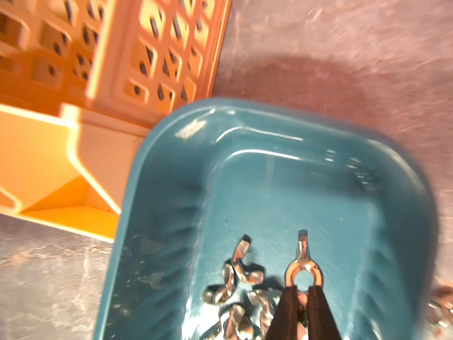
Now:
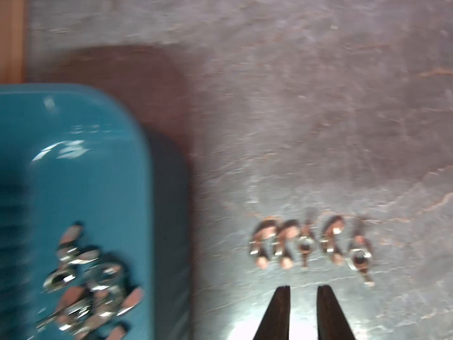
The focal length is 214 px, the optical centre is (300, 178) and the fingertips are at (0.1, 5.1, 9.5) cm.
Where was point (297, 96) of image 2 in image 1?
out of view
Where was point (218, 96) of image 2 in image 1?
[420, 142]
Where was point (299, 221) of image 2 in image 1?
out of view
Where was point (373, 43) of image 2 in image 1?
out of view
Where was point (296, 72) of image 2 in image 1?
out of view
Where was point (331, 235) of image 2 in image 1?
out of view
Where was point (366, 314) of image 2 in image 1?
out of view
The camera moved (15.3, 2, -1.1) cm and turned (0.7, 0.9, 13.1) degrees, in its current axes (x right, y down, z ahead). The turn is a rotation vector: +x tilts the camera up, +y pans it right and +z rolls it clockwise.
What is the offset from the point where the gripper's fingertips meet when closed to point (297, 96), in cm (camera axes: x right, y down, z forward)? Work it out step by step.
Match in image 1: out of view, so can't triangulate
Depth by eye: about 17.9 cm
Right of the camera: about -0.2 cm
Down from the camera: about -6.4 cm
Offset = (right, down, depth) - fingertips = (-0.2, -6.4, 17.9) - (0.1, 5.1, 9.5) = (-0.3, -11.5, 8.4) cm
Between the fingers? no
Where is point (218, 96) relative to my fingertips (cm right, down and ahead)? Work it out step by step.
Match in image 1: (420, 142)
Lens distortion: small
With the camera's turn undone = (420, 142) rotated by (-0.7, -0.9, -13.1) degrees = (405, 119)
Shift in x = 405 - 218 = 187 px
Pixels from centre = 405 - 300 = 105 px
Depth = (focal length * move right - pixels from centre * move ahead) / shift = (214 * 15.3 - 105 * (-1.1)) / 187 = (3274.2 - (-115.5)) / 187 = 3389.7 / 187 = 18.1 cm
Right of the camera: about -6.9 cm
Down from the camera: about -6.5 cm
Offset = (right, down, depth) - fingertips = (-6.9, -6.5, 18.1) - (0.1, 5.1, 9.5) = (-7.0, -11.6, 8.6) cm
Between the fingers? no
